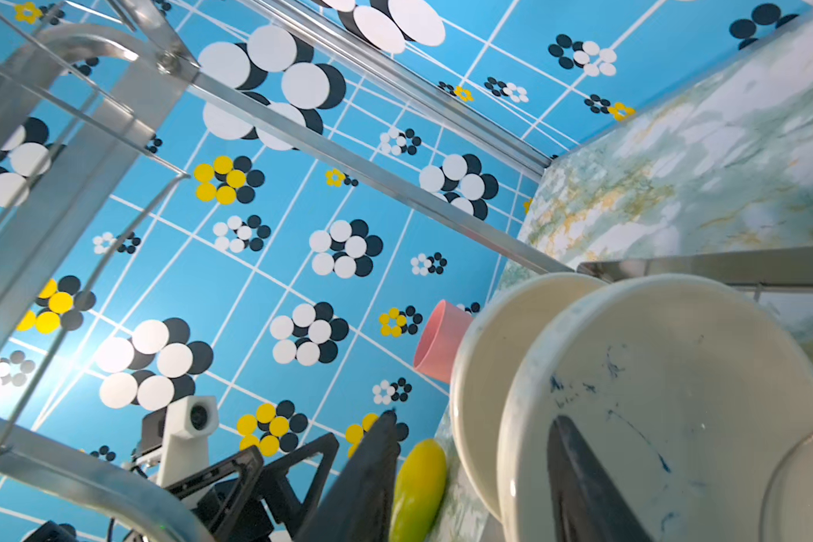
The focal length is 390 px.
- Is the pink cup located at <448, 322> further left than the gripper is? Answer yes or no.
- yes
- Is the tool tip left of the yellow-green fruit located at <421, 481>? Answer yes or no.
- no
- How far away does the pink cup located at <448, 322> sit from the point where this was shot? Roughly is fine. Tell me briefly.
- About 17 in from the camera.
- Check whether the cream-white bowl located at <510, 322> lies right of the TCP. Answer yes or no.
- yes
- Give the vertical distance between the gripper's pointing direction and the yellow-green fruit located at <421, 481> in the hand-mounted camera view. Roughly is fine. Tell me briefly.
- Nudge it 15 in down.
- The cream-white bowl located at <510, 322>: how far in front of the fingers, along the direction the hand points? Roughly is fine. Tell me briefly.
- Estimated 3 in.
